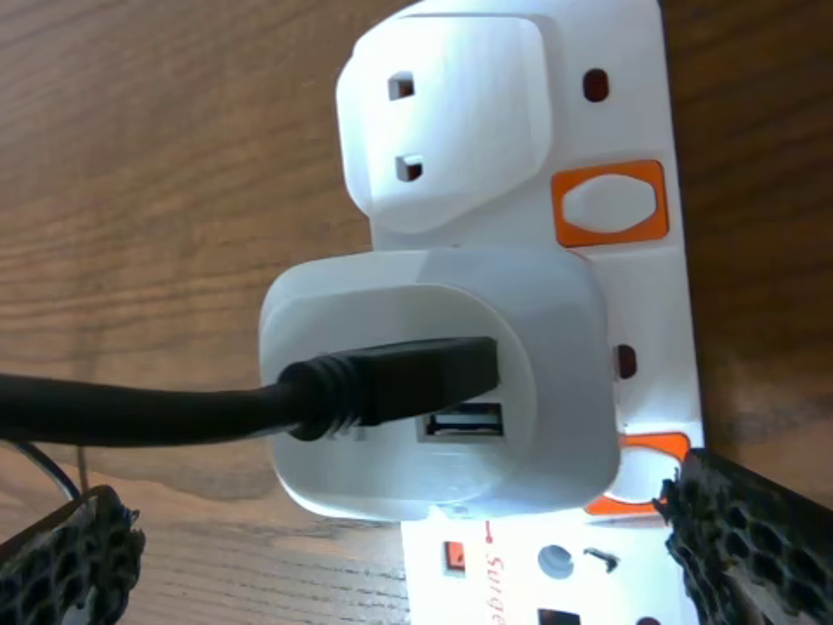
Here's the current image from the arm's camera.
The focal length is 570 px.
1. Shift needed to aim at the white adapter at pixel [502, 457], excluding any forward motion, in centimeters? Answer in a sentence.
Go 1.9 centimeters right and 1.4 centimeters up.
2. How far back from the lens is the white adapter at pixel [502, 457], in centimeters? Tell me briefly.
Approximately 8.8 centimeters.
